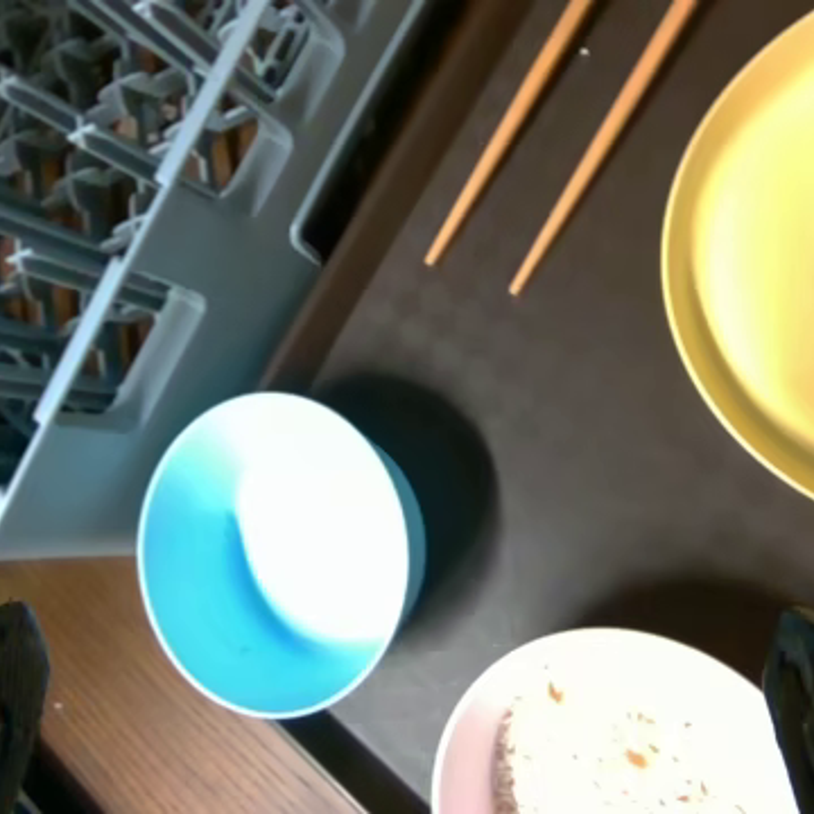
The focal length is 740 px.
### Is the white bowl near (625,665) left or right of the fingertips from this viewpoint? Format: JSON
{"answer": "right"}

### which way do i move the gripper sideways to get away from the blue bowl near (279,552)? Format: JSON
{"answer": "right"}

